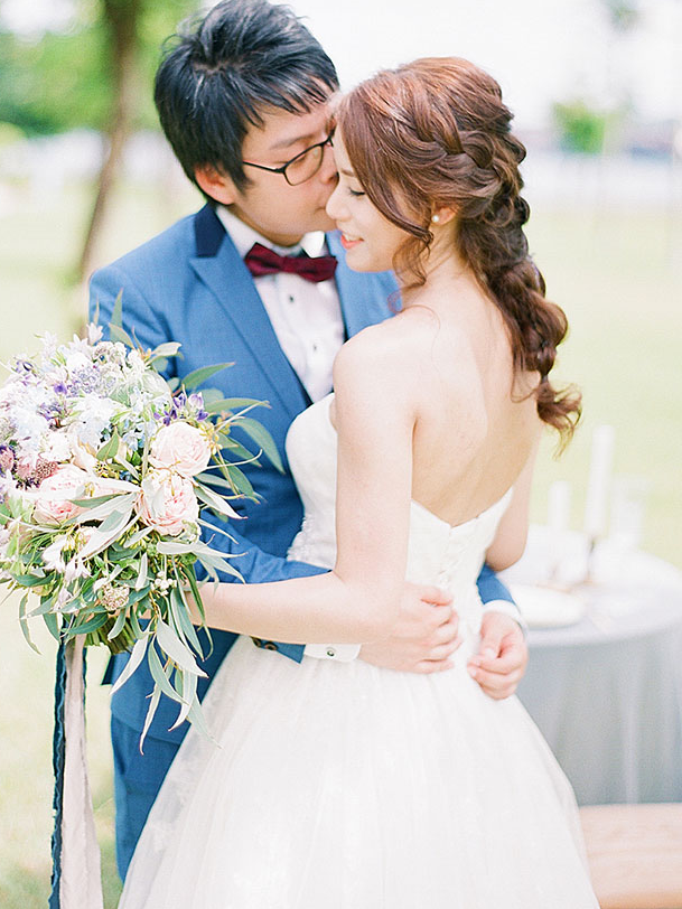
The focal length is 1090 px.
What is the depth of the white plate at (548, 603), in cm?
260.9
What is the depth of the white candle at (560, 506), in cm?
310.2
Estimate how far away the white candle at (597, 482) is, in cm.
291.6
